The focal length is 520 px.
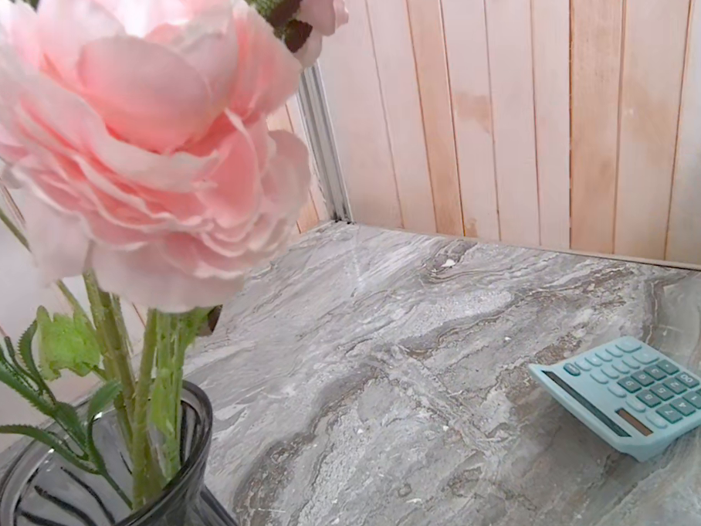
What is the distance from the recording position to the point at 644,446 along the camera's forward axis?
0.38 meters

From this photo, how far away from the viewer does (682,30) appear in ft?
1.88

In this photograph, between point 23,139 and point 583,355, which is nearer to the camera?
point 23,139

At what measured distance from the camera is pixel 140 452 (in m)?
0.26

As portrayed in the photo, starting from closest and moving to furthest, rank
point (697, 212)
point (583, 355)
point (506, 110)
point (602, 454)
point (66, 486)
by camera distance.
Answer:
point (66, 486), point (602, 454), point (583, 355), point (697, 212), point (506, 110)

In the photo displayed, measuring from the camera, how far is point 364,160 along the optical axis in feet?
3.05

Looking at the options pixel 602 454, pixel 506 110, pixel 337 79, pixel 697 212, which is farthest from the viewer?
pixel 337 79

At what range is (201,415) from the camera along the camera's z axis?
0.26m

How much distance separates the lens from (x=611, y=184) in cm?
69.5

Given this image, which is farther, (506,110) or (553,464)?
(506,110)

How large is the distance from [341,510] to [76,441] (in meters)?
0.25

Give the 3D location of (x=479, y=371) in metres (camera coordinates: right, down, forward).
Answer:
(0.139, 0.109, 0.537)

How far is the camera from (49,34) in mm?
114

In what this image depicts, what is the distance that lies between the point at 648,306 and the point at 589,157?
0.771 feet

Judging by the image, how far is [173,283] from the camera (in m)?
0.13

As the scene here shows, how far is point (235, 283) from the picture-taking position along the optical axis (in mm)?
131

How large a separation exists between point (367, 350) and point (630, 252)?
416 mm

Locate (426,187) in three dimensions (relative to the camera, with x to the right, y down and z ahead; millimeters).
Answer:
(134, -120, 883)

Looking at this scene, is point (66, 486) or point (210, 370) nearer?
point (66, 486)

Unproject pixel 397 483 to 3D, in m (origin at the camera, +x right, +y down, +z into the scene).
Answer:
(0.043, 0.182, 0.452)

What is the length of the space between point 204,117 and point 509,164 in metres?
0.72

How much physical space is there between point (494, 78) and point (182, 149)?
701mm

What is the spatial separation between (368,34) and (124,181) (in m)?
0.78
